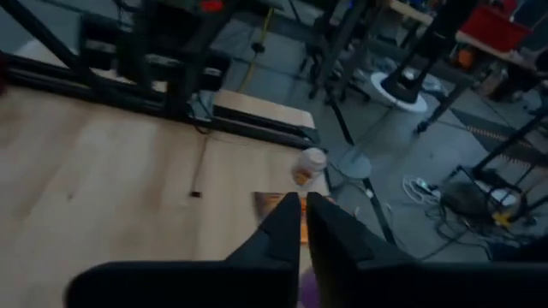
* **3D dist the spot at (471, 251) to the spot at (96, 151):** 90.4 inches
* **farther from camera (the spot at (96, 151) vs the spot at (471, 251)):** the spot at (471, 251)
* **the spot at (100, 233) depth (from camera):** 16.6 inches
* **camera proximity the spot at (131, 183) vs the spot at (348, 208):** the spot at (131, 183)
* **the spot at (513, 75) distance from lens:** 170.0 inches
